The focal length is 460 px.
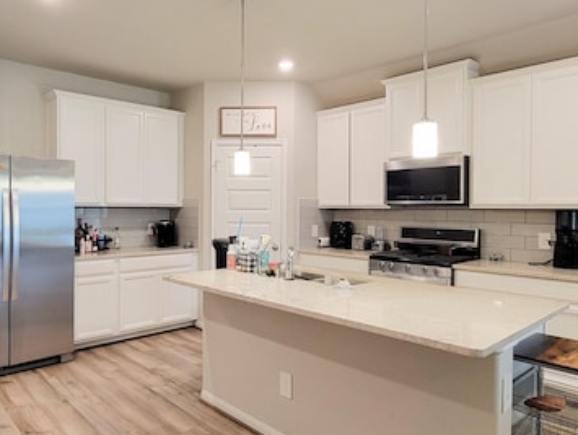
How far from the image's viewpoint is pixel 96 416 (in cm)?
282

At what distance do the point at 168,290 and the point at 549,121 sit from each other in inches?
144

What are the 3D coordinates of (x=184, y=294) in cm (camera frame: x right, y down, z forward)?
(-115, 83, 489)

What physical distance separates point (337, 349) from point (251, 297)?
0.48 m

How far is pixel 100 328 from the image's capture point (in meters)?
4.15

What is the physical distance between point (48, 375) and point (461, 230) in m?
3.70

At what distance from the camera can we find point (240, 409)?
2812mm

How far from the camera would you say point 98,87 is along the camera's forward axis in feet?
15.7

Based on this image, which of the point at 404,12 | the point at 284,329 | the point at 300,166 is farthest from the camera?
the point at 300,166

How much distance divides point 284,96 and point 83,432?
12.0 feet

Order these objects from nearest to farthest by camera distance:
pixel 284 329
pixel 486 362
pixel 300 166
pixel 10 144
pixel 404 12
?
1. pixel 486 362
2. pixel 284 329
3. pixel 404 12
4. pixel 10 144
5. pixel 300 166

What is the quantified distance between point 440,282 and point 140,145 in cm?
322

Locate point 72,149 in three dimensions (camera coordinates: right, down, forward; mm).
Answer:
(-2087, -651, 4248)

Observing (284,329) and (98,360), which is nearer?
(284,329)

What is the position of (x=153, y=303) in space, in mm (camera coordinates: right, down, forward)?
(-1399, 884, 4587)

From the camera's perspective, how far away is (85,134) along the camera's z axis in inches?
171

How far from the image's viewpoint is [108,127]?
451 centimetres

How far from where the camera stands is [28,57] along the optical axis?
13.3 ft

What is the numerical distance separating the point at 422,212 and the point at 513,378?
2.73 m

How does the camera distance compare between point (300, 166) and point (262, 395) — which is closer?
point (262, 395)

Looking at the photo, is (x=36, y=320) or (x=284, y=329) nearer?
(x=284, y=329)

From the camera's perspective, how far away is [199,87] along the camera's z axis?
5.00 meters

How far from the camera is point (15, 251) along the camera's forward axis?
344 cm
